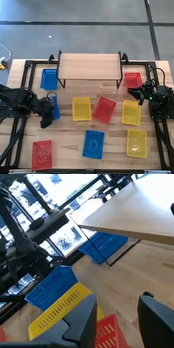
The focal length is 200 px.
Query: From the camera, how far is the surface at x=60, y=184 in millimetres? Digits only.
Result: 3434
Query: Which would the camera see as farther away: the surface at x=142, y=221 or the surface at x=39, y=347?
Result: surface at x=142, y=221
Query: How much is the distance from the surface at x=126, y=174 to the surface at x=60, y=184 in millimetres? Digits only.
Result: 1298
Query: Would the surface at x=75, y=267 be farther from the viewpoint than the surface at x=126, y=174? (yes/no)
Result: no
Query: Which sits further from the lens, the surface at x=116, y=291 or the surface at x=113, y=183?
Result: surface at x=113, y=183
Query: what's the real distance the surface at x=142, y=221 to the surface at x=113, y=183
(Unit: millimetres) Digits only.
Result: 2616
